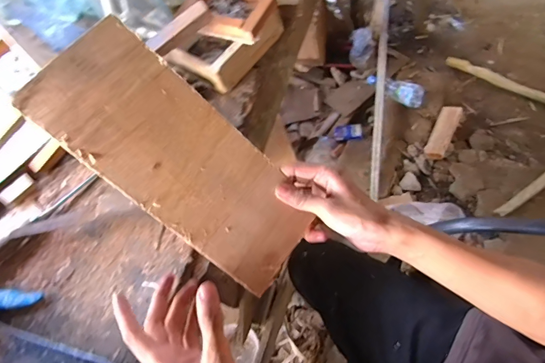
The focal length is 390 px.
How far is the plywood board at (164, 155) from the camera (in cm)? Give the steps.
Edge pixels: (56, 57), (284, 263)
Actual size ≈ 30.0 cm
Size in the image = sqrt((284 - 56)^2 + (263 - 57)^2) = 307 px
Depth = focal length * actual size / size in the image = 390 * 30.0 / 307 = 38.1 cm
